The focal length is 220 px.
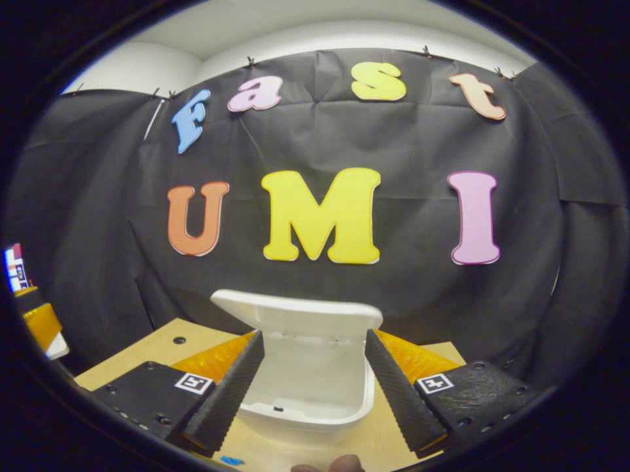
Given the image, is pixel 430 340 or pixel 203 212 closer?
pixel 430 340

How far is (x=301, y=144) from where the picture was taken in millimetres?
582

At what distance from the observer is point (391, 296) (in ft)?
1.779

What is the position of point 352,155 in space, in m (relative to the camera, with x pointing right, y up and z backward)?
(0.104, 0.254, -0.553)

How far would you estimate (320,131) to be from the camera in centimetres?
57.2

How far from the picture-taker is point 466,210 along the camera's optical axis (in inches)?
18.67

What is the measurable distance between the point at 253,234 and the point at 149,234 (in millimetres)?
531

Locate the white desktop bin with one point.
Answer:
[306,419]

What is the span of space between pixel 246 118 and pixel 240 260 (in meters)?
0.560

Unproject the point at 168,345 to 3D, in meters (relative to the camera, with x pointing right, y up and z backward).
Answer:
(-0.527, -0.425, -0.535)

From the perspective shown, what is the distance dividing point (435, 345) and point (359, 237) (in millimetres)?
492

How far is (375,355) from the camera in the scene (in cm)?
11.0

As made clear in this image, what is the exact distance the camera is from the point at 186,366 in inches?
2.94

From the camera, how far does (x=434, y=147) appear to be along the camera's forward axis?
1.630ft

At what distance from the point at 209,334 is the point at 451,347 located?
0.868 m

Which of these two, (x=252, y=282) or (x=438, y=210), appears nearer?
(x=438, y=210)

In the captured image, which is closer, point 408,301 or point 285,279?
point 408,301

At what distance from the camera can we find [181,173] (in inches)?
26.83
